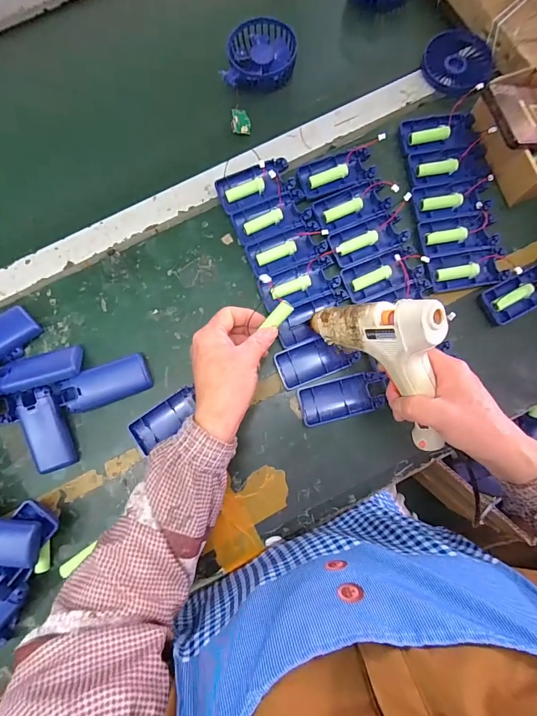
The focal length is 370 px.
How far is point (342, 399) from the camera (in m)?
0.418
